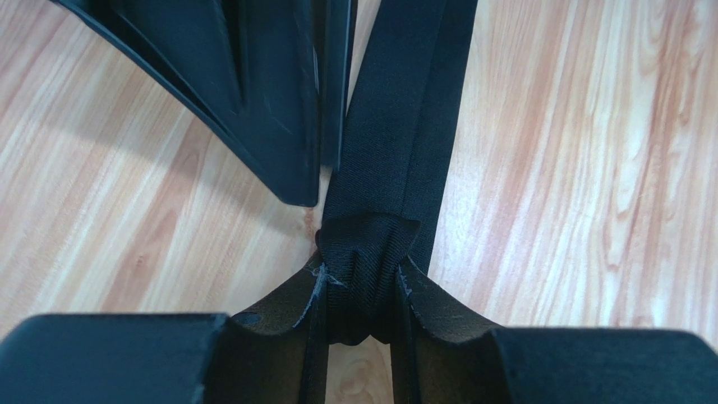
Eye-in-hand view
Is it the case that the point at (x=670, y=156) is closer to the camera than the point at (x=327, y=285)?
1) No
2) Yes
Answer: 1
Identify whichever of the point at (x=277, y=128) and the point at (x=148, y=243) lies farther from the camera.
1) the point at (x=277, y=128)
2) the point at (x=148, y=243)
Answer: 2
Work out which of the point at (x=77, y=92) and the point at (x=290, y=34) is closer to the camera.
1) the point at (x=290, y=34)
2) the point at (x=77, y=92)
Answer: 1
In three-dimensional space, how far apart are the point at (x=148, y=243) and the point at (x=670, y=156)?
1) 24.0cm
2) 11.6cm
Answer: 1
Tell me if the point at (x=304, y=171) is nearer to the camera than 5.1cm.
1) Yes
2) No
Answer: 2
